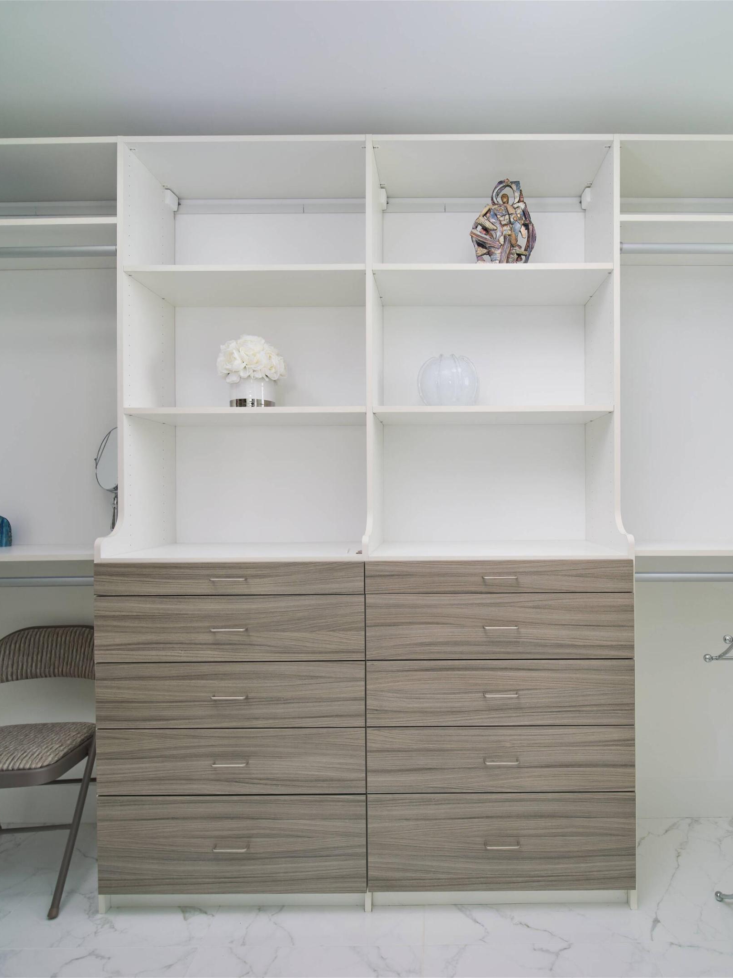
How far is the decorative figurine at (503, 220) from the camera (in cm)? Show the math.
Endpoints: (506, 178), (506, 263)
Physical size ≈ 28.8 cm
Size in pixels = 263 - 178 = 85 px
Focal length ≈ 530 px
Depth = focal length * physical size / size in pixels = 530 * 28.8 / 85 = 179.6 cm
